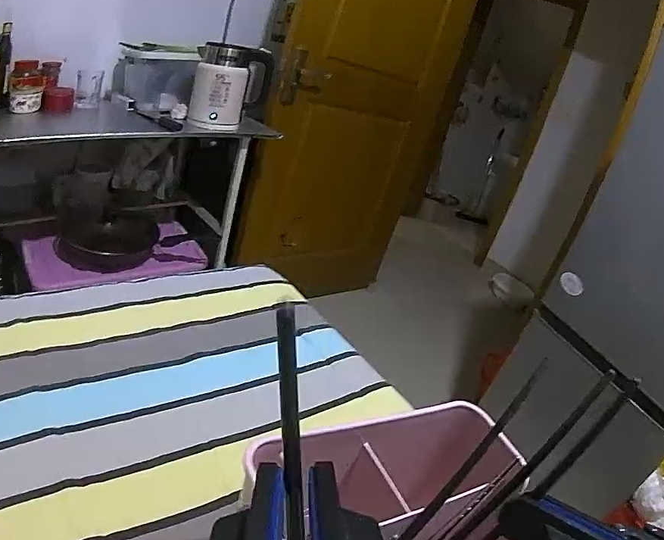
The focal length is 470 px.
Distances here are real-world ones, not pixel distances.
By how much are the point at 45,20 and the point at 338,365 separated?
1359 mm

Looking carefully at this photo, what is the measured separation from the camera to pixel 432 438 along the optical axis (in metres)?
0.255

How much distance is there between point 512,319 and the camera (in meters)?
2.498

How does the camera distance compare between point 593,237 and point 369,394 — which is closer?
point 369,394

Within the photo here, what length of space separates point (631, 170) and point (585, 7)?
221.0cm

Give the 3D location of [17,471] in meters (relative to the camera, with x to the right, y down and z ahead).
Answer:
(-0.228, 0.136, 0.255)

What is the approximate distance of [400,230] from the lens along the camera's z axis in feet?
10.413

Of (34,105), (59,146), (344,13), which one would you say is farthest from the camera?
(344,13)

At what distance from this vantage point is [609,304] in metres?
0.916

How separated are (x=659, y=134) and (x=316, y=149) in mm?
1090

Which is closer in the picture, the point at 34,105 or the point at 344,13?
the point at 34,105

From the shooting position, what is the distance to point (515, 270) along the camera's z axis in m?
2.923

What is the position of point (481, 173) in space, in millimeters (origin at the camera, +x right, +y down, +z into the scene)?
(1314, -885, 3939)

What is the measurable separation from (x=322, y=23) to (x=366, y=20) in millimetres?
177

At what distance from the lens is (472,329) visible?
2.219 m

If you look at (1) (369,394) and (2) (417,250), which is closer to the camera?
(1) (369,394)

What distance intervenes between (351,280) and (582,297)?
1.264m

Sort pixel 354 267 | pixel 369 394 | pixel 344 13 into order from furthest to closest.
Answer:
pixel 354 267 → pixel 344 13 → pixel 369 394

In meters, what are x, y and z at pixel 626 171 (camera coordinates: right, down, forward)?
(0.640, -0.244, 0.859)

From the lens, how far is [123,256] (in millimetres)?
1174

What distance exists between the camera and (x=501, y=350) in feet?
6.989

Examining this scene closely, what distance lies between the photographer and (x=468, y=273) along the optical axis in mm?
2885

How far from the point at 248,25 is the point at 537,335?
140.9 centimetres
